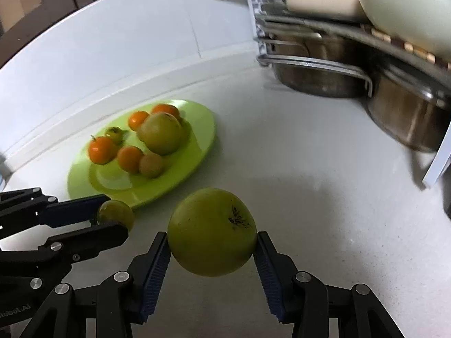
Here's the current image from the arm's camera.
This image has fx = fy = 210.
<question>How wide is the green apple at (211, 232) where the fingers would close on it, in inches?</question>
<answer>1.7 inches.</answer>
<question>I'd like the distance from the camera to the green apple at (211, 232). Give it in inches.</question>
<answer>3.6 inches.</answer>
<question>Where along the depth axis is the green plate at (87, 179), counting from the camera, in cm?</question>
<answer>24.8 centimeters.</answer>
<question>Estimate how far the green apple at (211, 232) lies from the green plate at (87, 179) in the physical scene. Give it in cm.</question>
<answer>22.8 centimeters.</answer>
